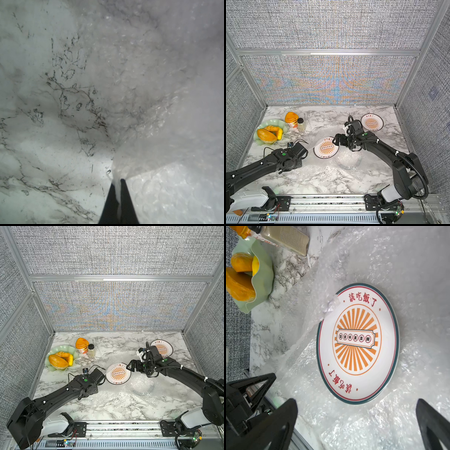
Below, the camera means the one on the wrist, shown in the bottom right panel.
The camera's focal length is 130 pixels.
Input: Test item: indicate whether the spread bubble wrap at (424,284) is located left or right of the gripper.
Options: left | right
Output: right
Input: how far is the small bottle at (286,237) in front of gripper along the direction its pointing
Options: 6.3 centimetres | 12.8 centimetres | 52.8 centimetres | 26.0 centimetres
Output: 26.0 centimetres
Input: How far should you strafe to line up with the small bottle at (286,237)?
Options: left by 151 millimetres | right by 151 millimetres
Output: left by 151 millimetres
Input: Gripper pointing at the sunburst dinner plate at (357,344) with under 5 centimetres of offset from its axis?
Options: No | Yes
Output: Yes
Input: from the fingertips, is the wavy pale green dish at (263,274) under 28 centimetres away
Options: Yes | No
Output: No
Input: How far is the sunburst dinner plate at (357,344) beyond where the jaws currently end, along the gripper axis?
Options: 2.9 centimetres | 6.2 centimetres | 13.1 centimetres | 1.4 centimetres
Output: 13.1 centimetres
